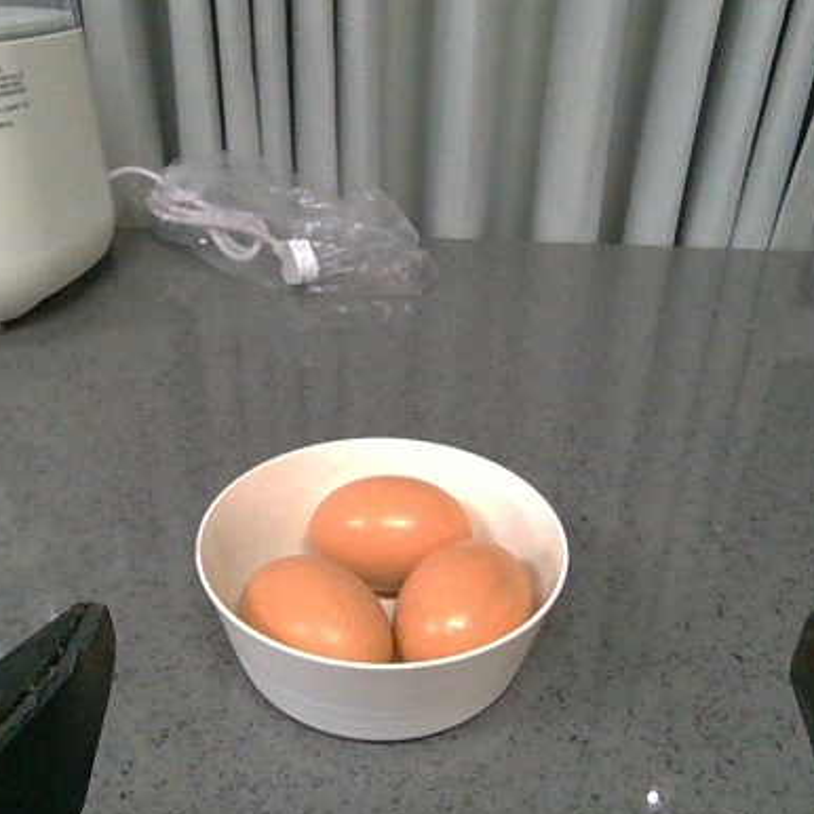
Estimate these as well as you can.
> Tell me how far the end effector's fingertips are from the egg located at <467, 595>.
Approximately 0.155 meters.
> Tell me how far the end effector's fingertips are from the white bowl located at <256, 521>.
Approximately 0.203 meters.
